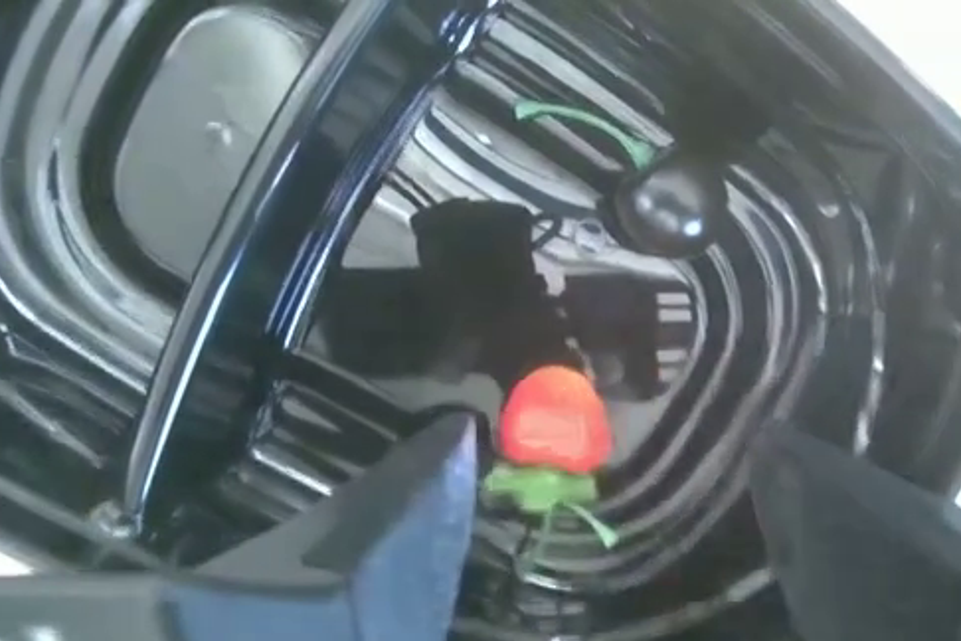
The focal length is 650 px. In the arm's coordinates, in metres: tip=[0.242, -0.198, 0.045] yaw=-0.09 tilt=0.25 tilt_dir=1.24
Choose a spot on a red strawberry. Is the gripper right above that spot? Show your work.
Red strawberry: at (554, 420)
Spot straight below the gripper: (590, 414)
Gap right in the image ≈ -0.009 m
Gap up in the image ≈ -0.001 m
Image right, in the arm's axes = (cos(yaw), sin(yaw)) = (cos(-0.09), sin(-0.09)) = (0.996, -0.090)
Image up, in the arm's axes = (-sin(yaw), cos(yaw)) = (0.090, 0.996)
Move = gap right · image right + gap up · image up = -0.009 · (0.996, -0.090) + (-0.001) · (0.090, 0.996) = (-0.009, 0.000) m
Target = tip + move = (0.242, -0.198) + (-0.009, 0.000) = (0.233, -0.198) m
Distance to move = √((-0.009)² + 0.000²) = 0.009 m
Lined up (within 0.02 m)? 0.009 < 0.02, so yes
